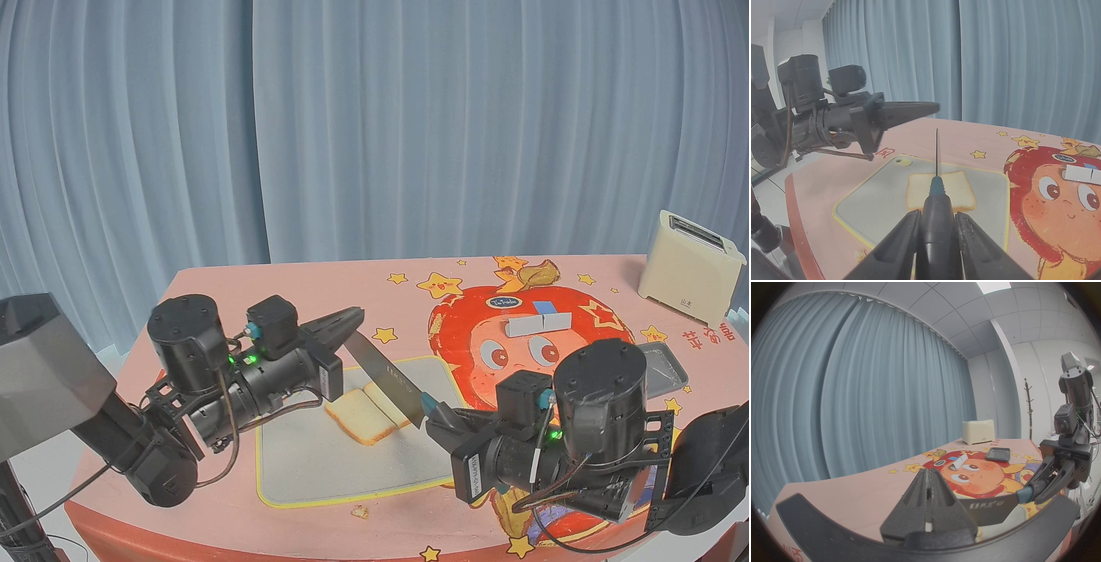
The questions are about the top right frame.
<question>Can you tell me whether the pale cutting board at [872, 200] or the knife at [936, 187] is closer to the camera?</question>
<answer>knife</answer>
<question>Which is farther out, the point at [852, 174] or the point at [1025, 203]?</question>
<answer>point at [852, 174]</answer>
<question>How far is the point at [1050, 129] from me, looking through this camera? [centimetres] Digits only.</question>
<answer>66.6</answer>
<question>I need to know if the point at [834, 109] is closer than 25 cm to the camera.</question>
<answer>Yes.</answer>
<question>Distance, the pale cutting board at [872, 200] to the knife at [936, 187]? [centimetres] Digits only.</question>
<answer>15.9</answer>
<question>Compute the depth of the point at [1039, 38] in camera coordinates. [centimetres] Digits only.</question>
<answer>51.7</answer>
